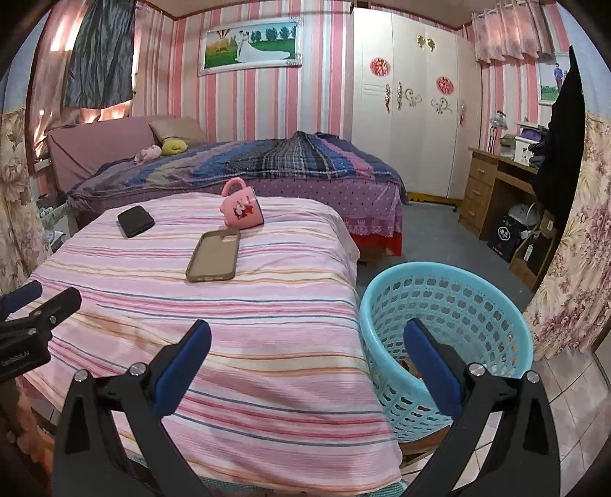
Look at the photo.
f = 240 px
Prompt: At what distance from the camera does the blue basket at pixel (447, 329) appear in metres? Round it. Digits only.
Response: 0.4

